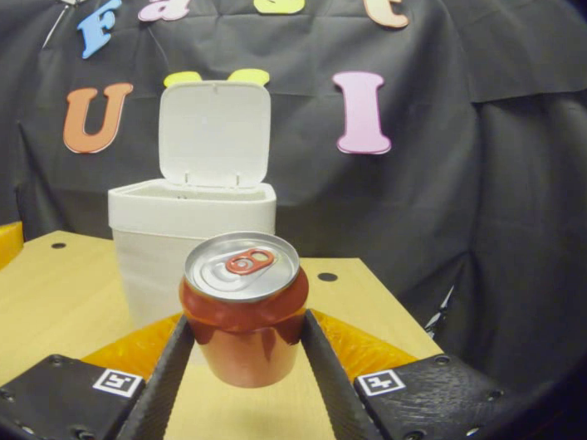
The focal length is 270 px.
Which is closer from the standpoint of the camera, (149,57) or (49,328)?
(49,328)

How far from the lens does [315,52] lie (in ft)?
2.290

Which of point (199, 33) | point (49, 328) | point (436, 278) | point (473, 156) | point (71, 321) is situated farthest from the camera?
point (436, 278)

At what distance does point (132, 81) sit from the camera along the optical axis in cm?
67.4

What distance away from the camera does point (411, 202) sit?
795mm

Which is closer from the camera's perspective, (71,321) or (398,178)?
(71,321)

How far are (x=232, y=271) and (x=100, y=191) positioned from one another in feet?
2.938

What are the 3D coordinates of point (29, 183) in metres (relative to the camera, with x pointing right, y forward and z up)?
(-1.074, 0.673, 0.141)

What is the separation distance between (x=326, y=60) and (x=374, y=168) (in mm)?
418

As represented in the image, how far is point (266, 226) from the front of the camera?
285 millimetres

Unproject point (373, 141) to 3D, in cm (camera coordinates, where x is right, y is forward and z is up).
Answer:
(23.9, 72.1, 25.1)

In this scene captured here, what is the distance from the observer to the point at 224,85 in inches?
14.76

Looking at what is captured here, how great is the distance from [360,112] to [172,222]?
0.666 m

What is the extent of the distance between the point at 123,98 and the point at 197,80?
11.22 inches

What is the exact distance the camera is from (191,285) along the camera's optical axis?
0.105 m

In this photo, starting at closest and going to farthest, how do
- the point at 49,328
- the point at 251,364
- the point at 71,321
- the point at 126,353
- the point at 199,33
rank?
the point at 126,353
the point at 251,364
the point at 49,328
the point at 71,321
the point at 199,33

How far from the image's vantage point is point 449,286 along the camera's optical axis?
0.874m

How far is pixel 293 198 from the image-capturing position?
777 mm

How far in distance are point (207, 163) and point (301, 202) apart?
39.7 centimetres

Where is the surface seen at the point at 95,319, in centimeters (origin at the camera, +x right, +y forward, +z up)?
(-36.5, 37.4, -23.2)

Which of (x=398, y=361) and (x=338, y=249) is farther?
(x=338, y=249)

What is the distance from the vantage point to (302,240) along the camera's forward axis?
827 millimetres

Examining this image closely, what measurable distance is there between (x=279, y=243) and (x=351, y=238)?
72.9 centimetres
